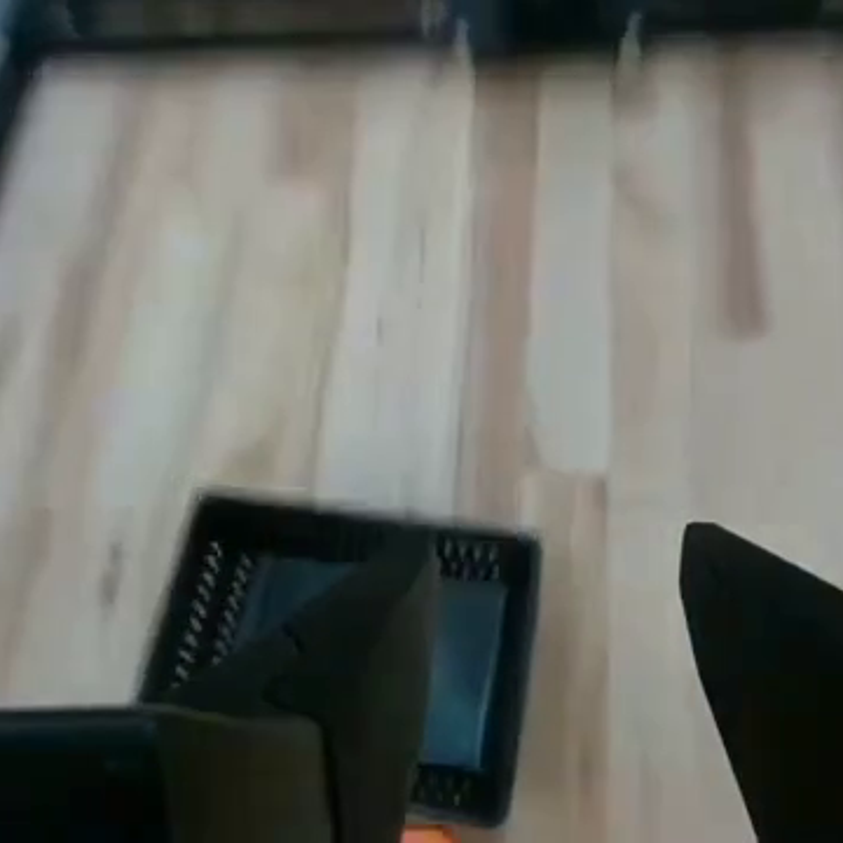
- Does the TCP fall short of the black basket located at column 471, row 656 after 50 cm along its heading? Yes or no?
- no
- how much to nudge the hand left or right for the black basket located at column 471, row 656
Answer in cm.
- left: 1.8 cm
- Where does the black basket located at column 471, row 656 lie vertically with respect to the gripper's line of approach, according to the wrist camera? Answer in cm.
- down: 16.4 cm
